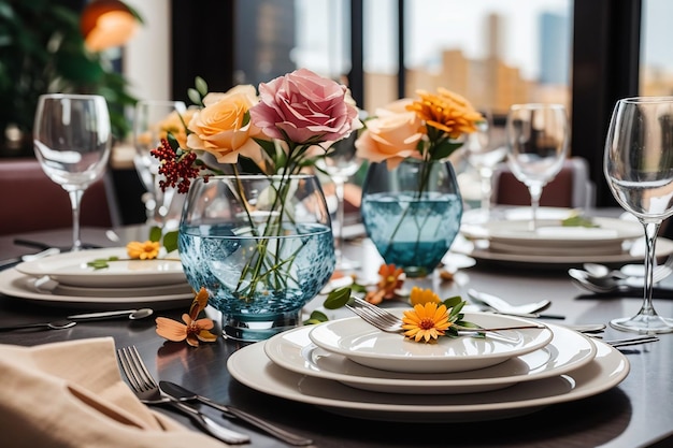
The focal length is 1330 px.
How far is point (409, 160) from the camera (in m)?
1.549
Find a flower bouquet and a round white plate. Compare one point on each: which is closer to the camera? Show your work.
Flower bouquet: at (257, 198), depth ~ 121.8 cm
Round white plate: at (427, 405), depth ~ 93.3 cm
Comparison: 93.3 < 121.8
Answer: round white plate
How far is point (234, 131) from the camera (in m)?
1.214
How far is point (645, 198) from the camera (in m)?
1.229
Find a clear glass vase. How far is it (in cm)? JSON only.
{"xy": [256, 248], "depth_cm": 118.3}
